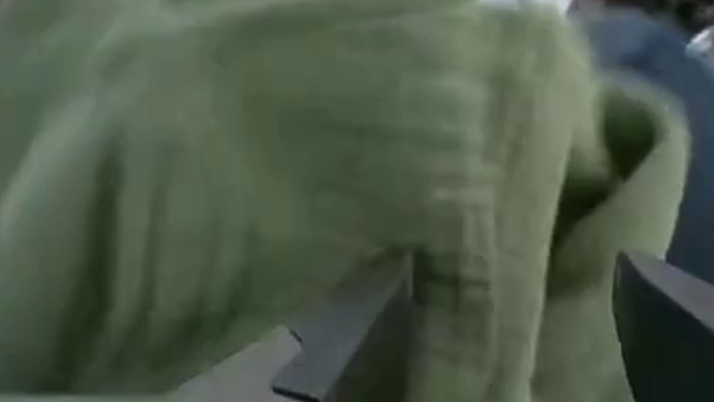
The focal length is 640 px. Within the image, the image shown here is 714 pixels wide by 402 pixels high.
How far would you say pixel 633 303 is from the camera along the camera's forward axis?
0.296ft

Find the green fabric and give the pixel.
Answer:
[256,141]

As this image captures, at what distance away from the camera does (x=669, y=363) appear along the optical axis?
79 millimetres

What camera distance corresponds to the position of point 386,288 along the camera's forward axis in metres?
0.089

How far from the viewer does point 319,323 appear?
7.7cm

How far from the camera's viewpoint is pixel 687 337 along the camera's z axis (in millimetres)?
74

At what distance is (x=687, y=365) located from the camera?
0.074m

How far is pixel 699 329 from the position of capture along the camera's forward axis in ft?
0.234

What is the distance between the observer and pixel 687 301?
0.077m
